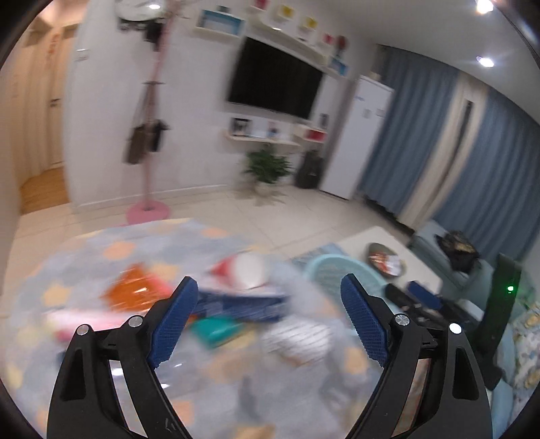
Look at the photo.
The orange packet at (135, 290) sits 213mm from the camera.
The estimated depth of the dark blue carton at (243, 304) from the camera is 236mm.
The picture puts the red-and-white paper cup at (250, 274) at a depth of 260mm.
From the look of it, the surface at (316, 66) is 1784mm from the camera.
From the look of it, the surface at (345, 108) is 2357mm from the camera.
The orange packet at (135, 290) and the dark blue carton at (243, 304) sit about 141mm from each other.
